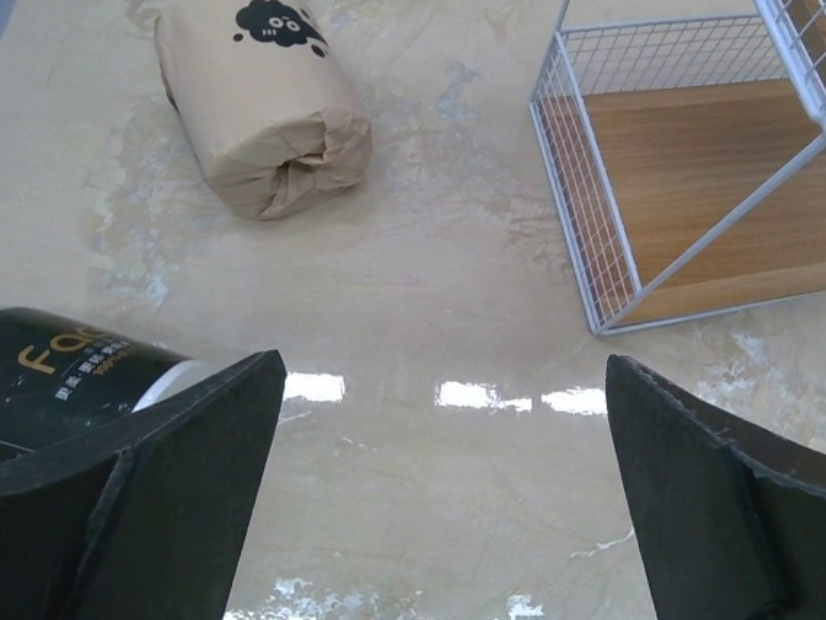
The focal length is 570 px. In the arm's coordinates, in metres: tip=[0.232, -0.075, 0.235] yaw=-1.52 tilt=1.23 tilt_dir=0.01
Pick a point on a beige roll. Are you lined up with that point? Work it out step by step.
Beige roll: pixel (276, 119)
Going straight down, the gripper lands at: (422, 447)
Offset right in the image ≈ -0.089 m
Offset up in the image ≈ 0.166 m
Image right, in the arm's axes = (cos(yaw), sin(yaw)) = (cos(-1.52), sin(-1.52)) = (0.051, -0.999)
Image up, in the arm's axes = (-sin(yaw), cos(yaw)) = (0.999, 0.051)
Move = offset right × image right + offset up × image up = -0.089 × (0.051, -0.999) + 0.166 × (0.999, 0.051) = (0.161, 0.097) m
New position = tip + move = (0.232, -0.075) + (0.161, 0.097) = (0.393, 0.022) m
Distance to move = √(0.161² + 0.097²) = 0.188 m
Lined up (within 0.02 m)? 0.188 ≥ 0.02, so no
